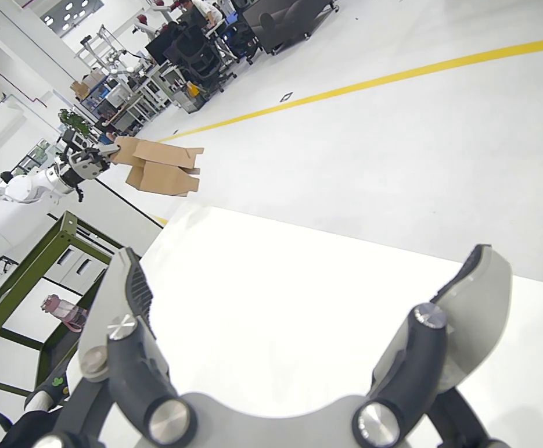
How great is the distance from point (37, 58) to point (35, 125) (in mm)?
1257

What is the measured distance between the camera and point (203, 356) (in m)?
0.470

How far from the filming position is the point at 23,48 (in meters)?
4.599

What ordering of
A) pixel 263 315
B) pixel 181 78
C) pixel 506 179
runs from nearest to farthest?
pixel 263 315, pixel 506 179, pixel 181 78

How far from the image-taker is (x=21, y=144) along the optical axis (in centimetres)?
523.6

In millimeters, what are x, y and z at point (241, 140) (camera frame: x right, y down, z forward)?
(-287, -806, 2654)

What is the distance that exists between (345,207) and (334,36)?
2.532m

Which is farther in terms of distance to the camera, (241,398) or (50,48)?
(50,48)

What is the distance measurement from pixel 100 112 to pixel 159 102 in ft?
3.446

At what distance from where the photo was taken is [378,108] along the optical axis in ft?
5.508

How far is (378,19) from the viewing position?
256.7 centimetres

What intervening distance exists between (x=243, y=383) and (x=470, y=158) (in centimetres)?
120.9

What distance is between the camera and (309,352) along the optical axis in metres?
0.356

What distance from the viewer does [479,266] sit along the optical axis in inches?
2.96

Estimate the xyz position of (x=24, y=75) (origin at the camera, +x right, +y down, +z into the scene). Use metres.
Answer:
(-4.705, -2.819, 5.167)

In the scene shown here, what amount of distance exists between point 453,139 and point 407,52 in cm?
112.3

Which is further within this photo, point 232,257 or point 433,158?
point 433,158

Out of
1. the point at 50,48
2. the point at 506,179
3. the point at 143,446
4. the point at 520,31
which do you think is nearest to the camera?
the point at 143,446

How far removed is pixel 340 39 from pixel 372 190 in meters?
2.288

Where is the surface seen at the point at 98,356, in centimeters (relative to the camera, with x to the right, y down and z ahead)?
(-4.9, 3.7, 7.7)

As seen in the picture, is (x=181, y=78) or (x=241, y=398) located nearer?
(x=241, y=398)

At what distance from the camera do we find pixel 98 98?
495.9cm

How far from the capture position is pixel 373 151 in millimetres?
1467
